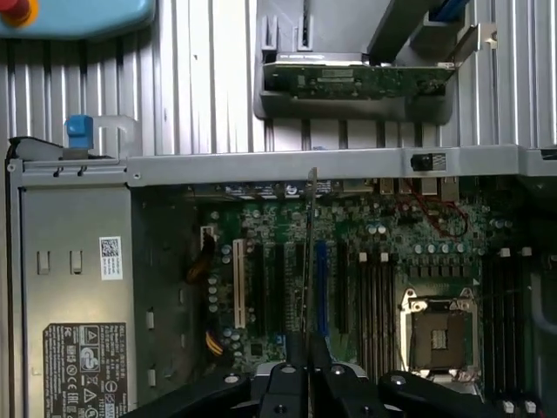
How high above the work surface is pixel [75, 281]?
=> roughly 16.6 cm
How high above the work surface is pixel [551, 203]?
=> roughly 5.4 cm
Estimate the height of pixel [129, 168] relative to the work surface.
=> roughly 17.0 cm
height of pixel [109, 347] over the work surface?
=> roughly 16.6 cm
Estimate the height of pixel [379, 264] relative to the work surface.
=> roughly 2.3 cm
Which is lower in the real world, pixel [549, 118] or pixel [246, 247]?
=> pixel [549, 118]
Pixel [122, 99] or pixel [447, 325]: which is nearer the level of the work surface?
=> pixel [122, 99]
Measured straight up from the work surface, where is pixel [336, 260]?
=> roughly 1.9 cm
